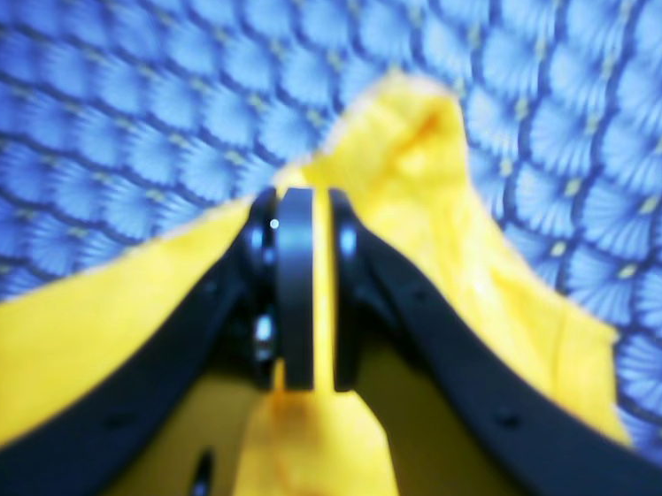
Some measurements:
Query: whether the spot at column 307, row 35 is farther from the viewer than the spot at column 267, row 268
Result: yes
Query: Is it more than 0.1 m from the camera to the T-shirt located at column 422, row 192?
Result: yes
Query: Which one is more in the foreground, the spot at column 207, row 418 or the spot at column 542, row 362?
Result: spot at column 207, row 418
Query: Is the spot at column 341, row 118 at less than 0.15 m from the camera?
Result: no
Query: What distance separates the spot at column 604, row 7 from the camera, in meters?
Result: 0.223
Query: Taking depth into account, what's the distance between the spot at column 267, row 268 and the T-shirt located at column 422, row 192, in meters?
Result: 0.129
Query: Please tell me the depth of the spot at column 60, row 261 as seen from the camera. Use meters.
Result: 0.217
